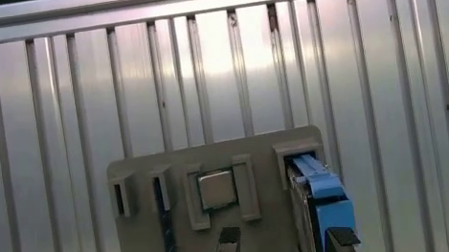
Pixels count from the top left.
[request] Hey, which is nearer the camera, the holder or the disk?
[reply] the disk
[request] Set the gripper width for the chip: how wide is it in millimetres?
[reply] 33mm
